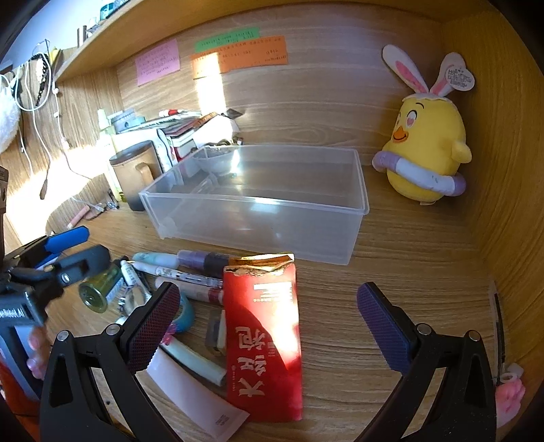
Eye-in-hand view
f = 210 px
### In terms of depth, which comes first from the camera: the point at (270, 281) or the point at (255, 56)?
Looks like the point at (270, 281).

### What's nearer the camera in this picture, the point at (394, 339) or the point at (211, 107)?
The point at (394, 339), it seems.

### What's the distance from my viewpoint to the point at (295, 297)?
The depth is 14.0 centimetres.

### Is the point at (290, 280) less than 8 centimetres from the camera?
No

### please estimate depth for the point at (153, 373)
It's roughly 11.7 centimetres from the lens.

